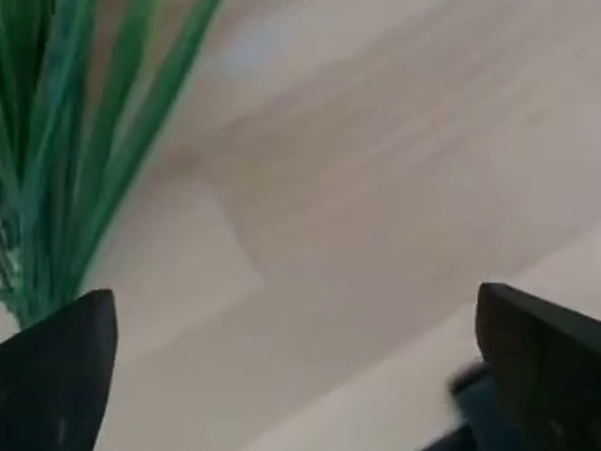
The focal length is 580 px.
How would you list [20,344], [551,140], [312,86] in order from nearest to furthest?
[20,344] < [312,86] < [551,140]

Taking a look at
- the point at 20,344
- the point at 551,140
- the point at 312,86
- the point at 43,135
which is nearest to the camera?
the point at 20,344

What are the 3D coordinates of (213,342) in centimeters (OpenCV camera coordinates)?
(-2.7, 3.5, 17.4)

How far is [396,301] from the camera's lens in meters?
0.190

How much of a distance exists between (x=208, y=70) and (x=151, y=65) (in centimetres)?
1.4

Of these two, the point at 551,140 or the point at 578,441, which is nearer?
the point at 578,441

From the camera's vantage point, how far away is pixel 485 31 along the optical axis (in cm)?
16.6

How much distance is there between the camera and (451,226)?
0.611 ft

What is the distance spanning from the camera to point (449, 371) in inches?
8.12

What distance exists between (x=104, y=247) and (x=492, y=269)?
124 mm

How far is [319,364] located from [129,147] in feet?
0.303

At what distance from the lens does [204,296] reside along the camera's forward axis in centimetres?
16.8

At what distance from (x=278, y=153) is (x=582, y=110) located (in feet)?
0.322

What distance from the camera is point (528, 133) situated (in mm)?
183

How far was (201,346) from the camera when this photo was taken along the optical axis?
0.173 meters

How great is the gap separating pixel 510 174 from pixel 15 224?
5.72 inches

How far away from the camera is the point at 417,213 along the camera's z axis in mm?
180

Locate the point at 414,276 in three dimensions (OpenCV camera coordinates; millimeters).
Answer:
(35, 16, 189)

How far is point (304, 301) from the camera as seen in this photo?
179 mm

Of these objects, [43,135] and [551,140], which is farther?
[551,140]

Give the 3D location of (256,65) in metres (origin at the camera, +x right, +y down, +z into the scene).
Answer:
(-0.012, -0.042, 0.149)

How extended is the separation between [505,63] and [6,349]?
5.97 inches
